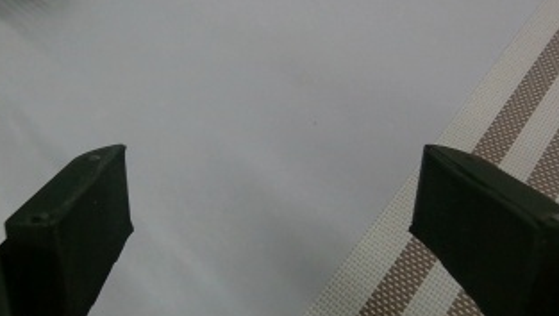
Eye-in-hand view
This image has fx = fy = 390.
<question>Which of the spot at [317, 245] and the spot at [327, 52] is at the front, depth-wise?</question>
<answer>The spot at [317, 245].</answer>
<question>What's the as-the-crow-flies distance from the spot at [534, 83] to the spot at [240, 236]? Give it in cm. No need to be exact.</question>
<answer>16 cm.</answer>
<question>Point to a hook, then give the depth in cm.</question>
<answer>Can't see any hook.</answer>
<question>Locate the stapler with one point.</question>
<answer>Not found.</answer>
